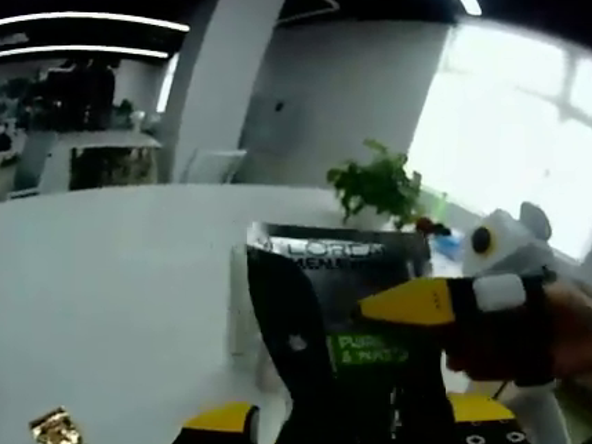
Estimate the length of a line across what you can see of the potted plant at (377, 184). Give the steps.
Actual size ≈ 35.7 cm
Edge pixels: (330, 184), (420, 184)
Size in the image = 420 − 330 = 90 px
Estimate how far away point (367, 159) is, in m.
2.735
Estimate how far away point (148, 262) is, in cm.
51.5
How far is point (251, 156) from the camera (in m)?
3.621
